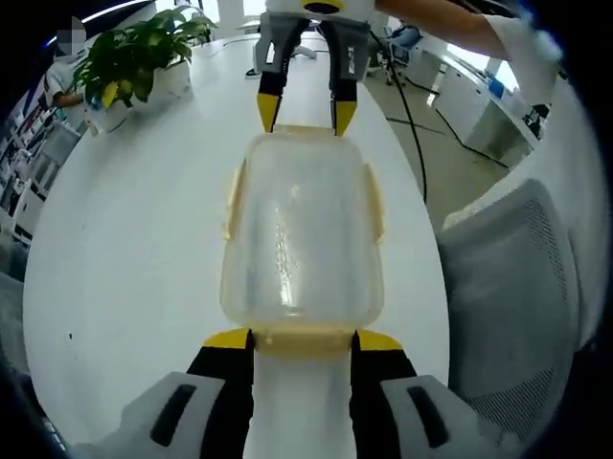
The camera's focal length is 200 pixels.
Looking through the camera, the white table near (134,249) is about 208mm away.
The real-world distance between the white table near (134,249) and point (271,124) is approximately 240mm.
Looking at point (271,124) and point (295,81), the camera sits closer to point (271,124).
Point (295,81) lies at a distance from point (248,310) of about 508mm.
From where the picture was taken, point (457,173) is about 1417mm away.
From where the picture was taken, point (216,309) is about 186mm away.
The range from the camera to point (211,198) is 242mm.
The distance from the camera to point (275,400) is 150mm.
